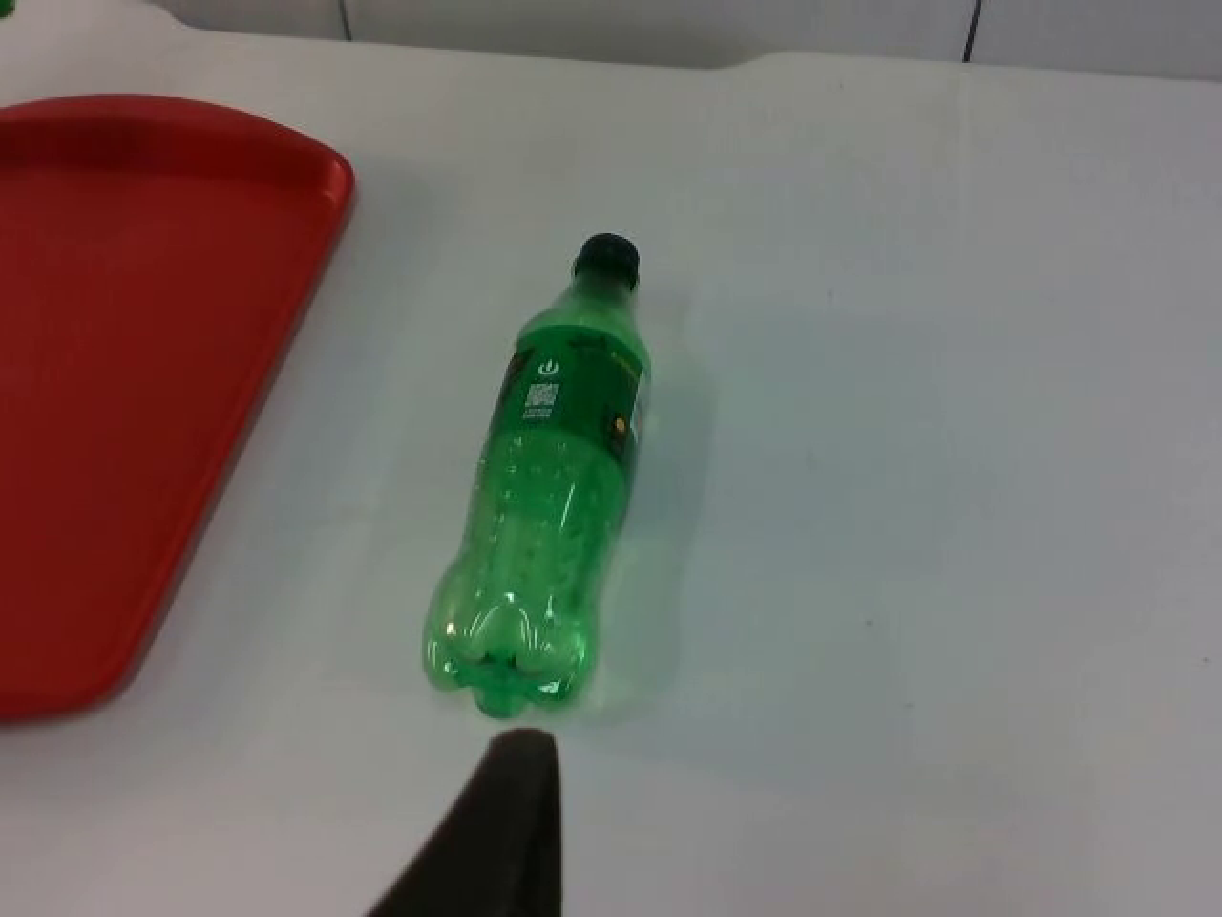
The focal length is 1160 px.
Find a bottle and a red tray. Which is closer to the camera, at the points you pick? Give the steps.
Bottle: pixel (510, 629), depth ≈ 40.9 cm
Red tray: pixel (172, 228), depth ≈ 62.7 cm
Comparison: 40.9 < 62.7
Answer: bottle
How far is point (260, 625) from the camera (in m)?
0.465
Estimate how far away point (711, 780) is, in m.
0.419
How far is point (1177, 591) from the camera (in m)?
0.468
